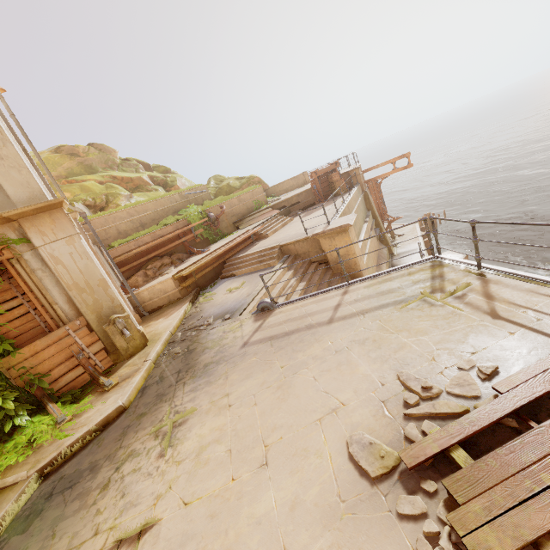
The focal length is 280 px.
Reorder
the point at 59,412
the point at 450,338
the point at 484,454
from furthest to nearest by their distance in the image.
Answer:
the point at 59,412 > the point at 450,338 > the point at 484,454

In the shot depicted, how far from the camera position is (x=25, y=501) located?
4395 mm

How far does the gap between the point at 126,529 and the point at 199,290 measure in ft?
29.8

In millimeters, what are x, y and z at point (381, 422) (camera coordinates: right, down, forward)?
(1260, 1749, 3264)

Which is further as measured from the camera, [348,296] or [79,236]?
[79,236]

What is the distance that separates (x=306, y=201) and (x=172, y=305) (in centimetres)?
1198

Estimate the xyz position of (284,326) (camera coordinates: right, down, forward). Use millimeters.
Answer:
(227, 1174, 6312)

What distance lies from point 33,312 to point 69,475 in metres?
4.12

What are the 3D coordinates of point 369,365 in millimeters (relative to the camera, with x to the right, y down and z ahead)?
(1426, 1374, 4168)

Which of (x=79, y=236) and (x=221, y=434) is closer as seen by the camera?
(x=221, y=434)

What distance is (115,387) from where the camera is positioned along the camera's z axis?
6465 mm

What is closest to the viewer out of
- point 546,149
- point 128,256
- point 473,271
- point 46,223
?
point 473,271

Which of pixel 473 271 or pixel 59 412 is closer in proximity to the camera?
pixel 473 271

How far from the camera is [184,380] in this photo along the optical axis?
588 centimetres

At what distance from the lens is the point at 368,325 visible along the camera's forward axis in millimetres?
5098

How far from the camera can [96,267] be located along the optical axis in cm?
759

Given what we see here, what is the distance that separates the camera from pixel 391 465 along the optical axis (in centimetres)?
276

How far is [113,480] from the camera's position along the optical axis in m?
4.07

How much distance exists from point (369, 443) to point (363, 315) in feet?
8.91

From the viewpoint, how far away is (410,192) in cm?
4894

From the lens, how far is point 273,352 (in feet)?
18.0

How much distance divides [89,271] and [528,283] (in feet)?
31.6

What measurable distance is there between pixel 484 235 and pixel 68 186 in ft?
108
